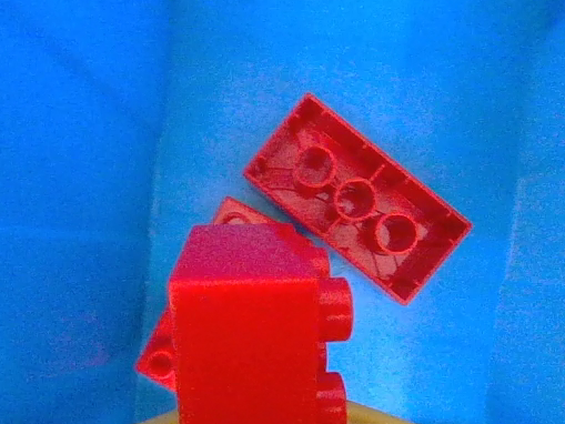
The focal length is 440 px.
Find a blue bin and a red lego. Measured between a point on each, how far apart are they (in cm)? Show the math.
Blue bin: at (83, 125), depth ≈ 9.8 cm
Red lego: at (318, 169), depth ≈ 14.0 cm
Difference across the image ≈ 5.9 cm
Depth difference = 14.0 - 9.8 = 4.2 cm
Total distance = sqrt(difference across the image^2 + depth difference^2) = sqrt(5.9^2 + 4.2^2) = 7.2 cm
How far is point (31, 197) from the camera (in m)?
0.08
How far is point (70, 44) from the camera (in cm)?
8.8
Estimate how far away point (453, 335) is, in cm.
15.3
